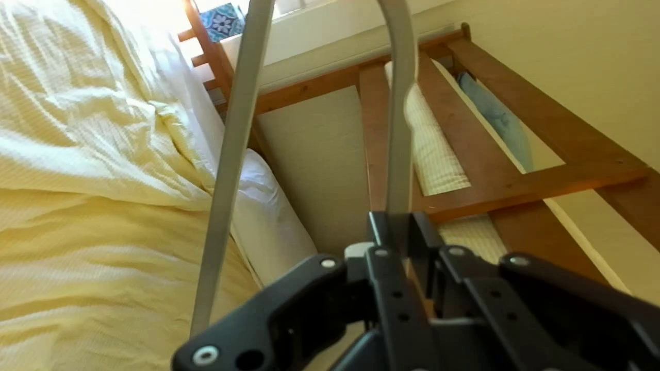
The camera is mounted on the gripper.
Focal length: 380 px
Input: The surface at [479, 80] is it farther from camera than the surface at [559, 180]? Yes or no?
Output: yes
